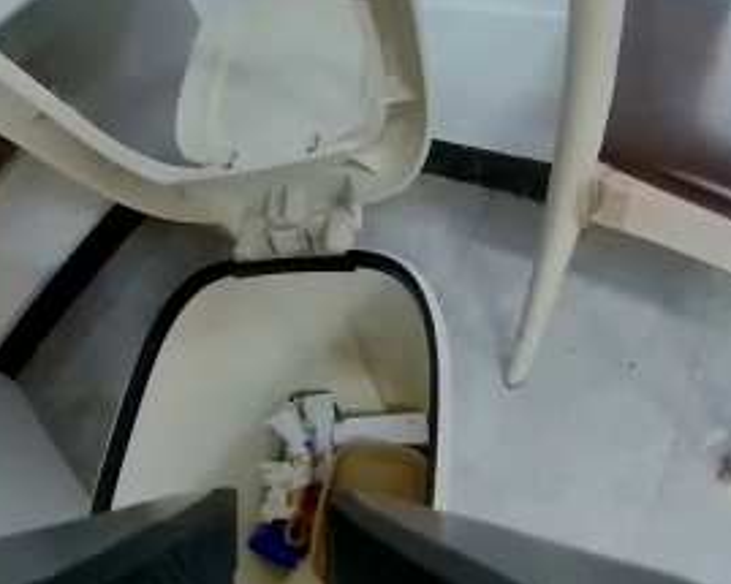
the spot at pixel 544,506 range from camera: 46.9 centimetres
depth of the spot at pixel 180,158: 28.3 centimetres
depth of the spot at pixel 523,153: 66.8 centimetres
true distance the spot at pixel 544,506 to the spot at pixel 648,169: 41.2 centimetres
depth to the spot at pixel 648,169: 23.1 centimetres
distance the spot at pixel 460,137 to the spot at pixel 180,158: 55.3 centimetres
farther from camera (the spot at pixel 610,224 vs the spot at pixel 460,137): the spot at pixel 460,137
